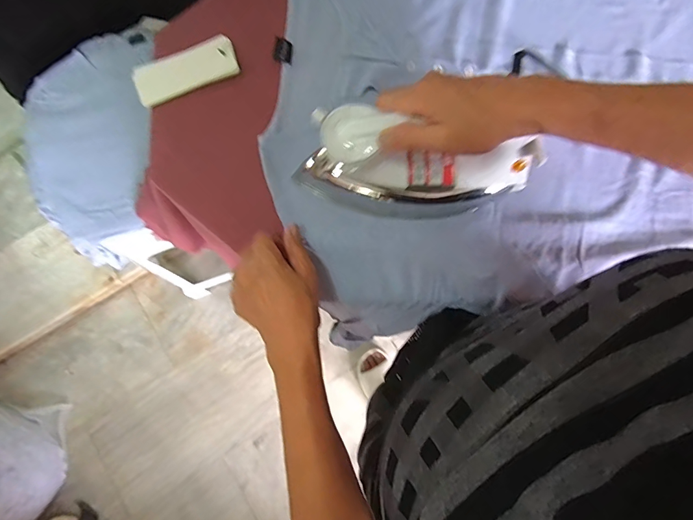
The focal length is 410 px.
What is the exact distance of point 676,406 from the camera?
0.506 feet

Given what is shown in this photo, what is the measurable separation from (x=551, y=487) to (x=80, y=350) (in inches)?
54.76

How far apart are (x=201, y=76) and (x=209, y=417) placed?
103.4cm

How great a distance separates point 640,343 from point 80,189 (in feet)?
2.516

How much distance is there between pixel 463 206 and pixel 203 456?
3.593ft

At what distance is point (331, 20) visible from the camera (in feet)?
1.575

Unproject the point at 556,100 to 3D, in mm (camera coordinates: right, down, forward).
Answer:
(149, -113, 291)

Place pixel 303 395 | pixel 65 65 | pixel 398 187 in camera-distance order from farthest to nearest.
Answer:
pixel 65 65
pixel 398 187
pixel 303 395

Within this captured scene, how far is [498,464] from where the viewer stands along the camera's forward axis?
177 millimetres

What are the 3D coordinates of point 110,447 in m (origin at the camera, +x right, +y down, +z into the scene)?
(-0.690, 0.549, 1.175)

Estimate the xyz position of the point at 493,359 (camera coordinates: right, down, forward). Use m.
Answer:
(0.084, 0.057, 0.232)

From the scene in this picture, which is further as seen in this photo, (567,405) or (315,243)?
(315,243)

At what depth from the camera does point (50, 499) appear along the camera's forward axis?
3.606ft

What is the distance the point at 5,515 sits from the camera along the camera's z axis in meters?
1.001

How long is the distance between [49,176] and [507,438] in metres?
0.775

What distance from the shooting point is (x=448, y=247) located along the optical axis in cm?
45.5

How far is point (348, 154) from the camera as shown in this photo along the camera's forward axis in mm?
357

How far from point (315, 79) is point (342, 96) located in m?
0.039

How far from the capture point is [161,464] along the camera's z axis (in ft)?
3.772

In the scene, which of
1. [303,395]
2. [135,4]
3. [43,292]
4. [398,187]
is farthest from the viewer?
[43,292]

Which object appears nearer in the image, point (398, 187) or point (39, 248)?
point (398, 187)

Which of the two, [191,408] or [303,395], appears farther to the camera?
[191,408]

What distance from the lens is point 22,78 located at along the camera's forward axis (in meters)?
0.797
